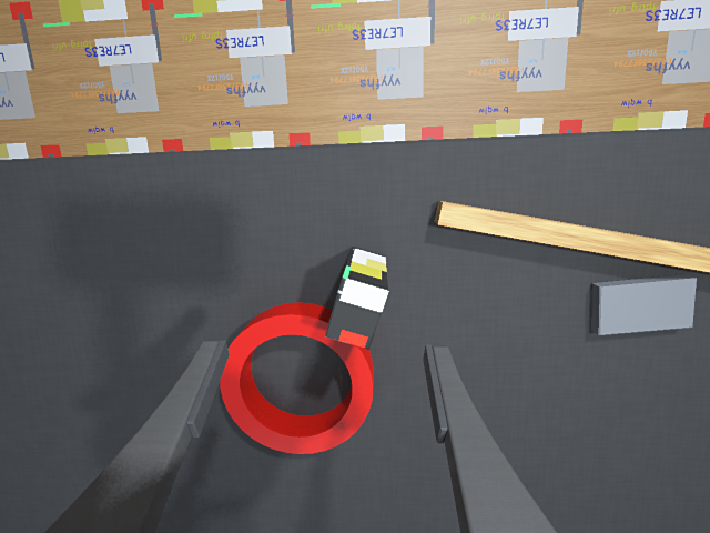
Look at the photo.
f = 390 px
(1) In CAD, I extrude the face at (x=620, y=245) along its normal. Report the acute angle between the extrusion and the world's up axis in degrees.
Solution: 0
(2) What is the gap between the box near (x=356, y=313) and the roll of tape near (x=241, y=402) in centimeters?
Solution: 1.6
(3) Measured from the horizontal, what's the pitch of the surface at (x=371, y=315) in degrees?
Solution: 0
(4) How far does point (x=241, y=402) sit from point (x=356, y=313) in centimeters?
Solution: 13.2
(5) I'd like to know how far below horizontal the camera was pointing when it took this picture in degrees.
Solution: 76
